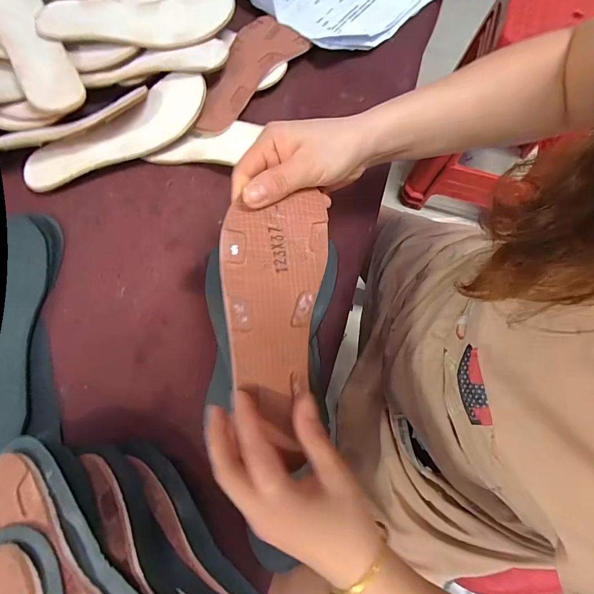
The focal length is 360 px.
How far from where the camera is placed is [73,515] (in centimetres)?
27.0

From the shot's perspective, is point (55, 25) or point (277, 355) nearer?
point (277, 355)

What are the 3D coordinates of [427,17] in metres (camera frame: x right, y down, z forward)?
(0.188, -0.403, 0.521)

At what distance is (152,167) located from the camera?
43.6cm

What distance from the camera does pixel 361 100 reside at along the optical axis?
47.7 centimetres

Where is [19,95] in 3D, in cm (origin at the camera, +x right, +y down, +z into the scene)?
(-32.6, -23.7, 42.6)

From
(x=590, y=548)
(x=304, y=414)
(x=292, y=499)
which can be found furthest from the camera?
(x=304, y=414)

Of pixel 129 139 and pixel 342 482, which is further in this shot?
pixel 129 139

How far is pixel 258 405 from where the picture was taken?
0.897 feet

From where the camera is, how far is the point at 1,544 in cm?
25.1

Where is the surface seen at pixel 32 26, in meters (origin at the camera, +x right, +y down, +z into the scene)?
(-0.314, -0.321, 0.430)

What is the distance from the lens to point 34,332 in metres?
0.37

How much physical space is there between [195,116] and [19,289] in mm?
270

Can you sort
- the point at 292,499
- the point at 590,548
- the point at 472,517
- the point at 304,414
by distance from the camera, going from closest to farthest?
the point at 590,548 → the point at 292,499 → the point at 304,414 → the point at 472,517

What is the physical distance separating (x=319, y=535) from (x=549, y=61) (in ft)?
1.27

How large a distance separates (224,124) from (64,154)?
0.614 ft

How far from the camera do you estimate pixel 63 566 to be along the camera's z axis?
0.825ft

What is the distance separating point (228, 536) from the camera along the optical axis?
0.33 m

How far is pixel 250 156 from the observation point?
27.7cm

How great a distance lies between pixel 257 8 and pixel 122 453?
0.58m

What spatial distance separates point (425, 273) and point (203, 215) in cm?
28.9

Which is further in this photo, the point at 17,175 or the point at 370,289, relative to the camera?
the point at 370,289

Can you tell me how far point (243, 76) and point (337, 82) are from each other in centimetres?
12.4
